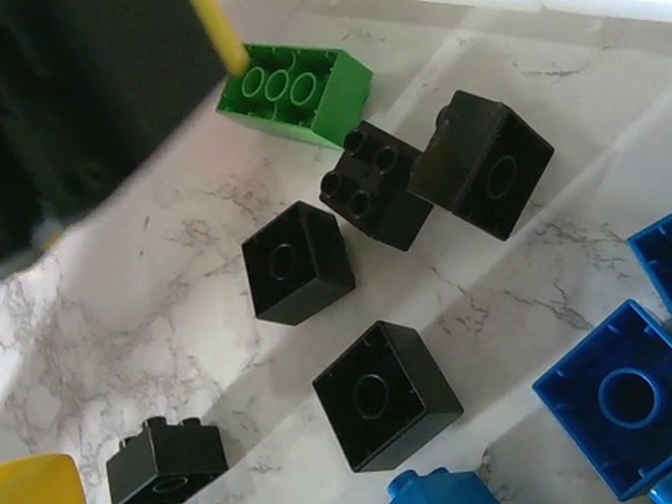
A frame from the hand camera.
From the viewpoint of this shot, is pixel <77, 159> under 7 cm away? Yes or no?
no

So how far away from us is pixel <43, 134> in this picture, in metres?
approx. 0.128 m

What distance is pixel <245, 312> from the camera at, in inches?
approx. 10.0 in

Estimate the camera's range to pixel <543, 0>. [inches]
approx. 6.2 in

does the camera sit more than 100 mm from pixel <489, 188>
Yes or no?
yes

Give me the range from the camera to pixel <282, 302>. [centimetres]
approx. 20.7 cm

